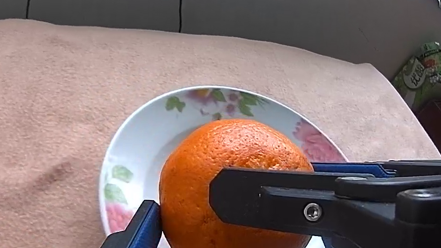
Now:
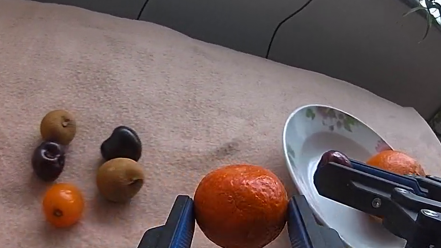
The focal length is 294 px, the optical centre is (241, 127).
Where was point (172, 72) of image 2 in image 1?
[14, 78]
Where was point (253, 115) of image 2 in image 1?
[106, 115]
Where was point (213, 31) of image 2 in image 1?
[109, 8]
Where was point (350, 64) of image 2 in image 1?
[287, 20]
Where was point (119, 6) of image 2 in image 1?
[6, 3]
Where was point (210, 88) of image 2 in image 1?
[55, 89]
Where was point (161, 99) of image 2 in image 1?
out of view
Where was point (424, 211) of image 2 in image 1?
on the gripper
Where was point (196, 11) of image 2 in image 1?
out of view
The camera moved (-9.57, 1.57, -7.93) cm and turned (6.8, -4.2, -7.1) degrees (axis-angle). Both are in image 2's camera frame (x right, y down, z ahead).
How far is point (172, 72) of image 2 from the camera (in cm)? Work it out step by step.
In image 1: (14, 78)
Lens distortion: too large to triangulate
Depth by eye ≈ 27.8 cm
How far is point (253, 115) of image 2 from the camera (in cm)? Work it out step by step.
In image 1: (106, 115)
Lens distortion: too large to triangulate
Depth by eye ≈ 28.6 cm
